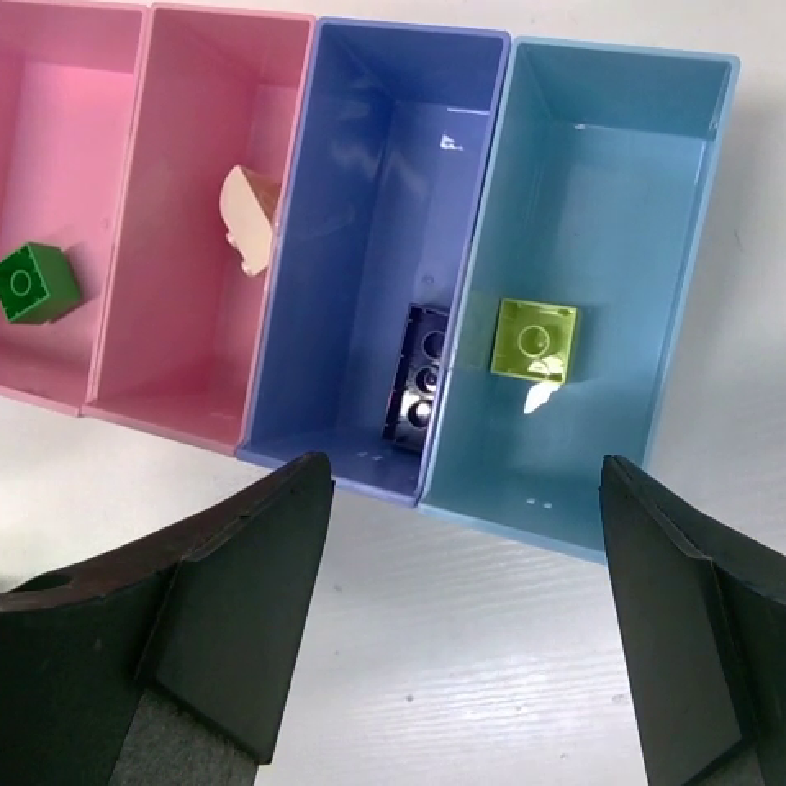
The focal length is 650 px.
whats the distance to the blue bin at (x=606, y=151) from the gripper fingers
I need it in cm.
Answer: ~18.4 centimetres
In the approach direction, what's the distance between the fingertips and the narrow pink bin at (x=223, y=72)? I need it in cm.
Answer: ~21.4 centimetres
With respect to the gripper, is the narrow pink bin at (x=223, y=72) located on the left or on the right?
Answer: left
